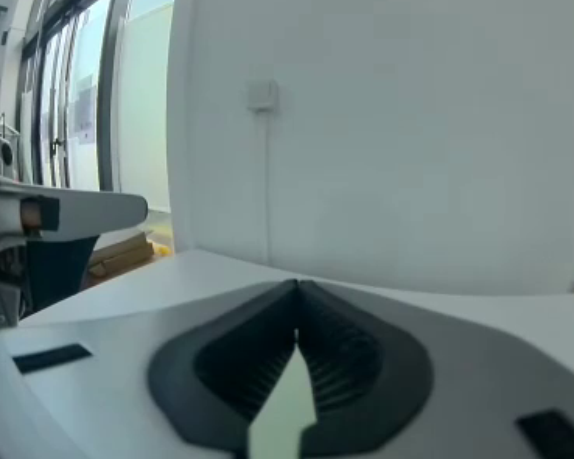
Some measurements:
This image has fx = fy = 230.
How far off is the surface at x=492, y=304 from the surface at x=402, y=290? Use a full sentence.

Between the surface at x=402, y=290 and the surface at x=492, y=304, the distance is 23.6 centimeters.

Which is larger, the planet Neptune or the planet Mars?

Neptune

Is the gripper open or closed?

The gripper looks closed, with its two fingers meeting at the tips.

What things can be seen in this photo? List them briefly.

Black gripper, white table, white wall, wall box, glass doors, cardboard

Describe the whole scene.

A dark gripper reaches over a white table that stands against a plain white wall. A small white box with a thin strip running down from it is mounted on the wall. On the left there are tall glass doors or windows, part of some white equipment, and some brown cardboard near the floor.

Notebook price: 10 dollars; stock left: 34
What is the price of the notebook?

The notebook costs 10 dollars.

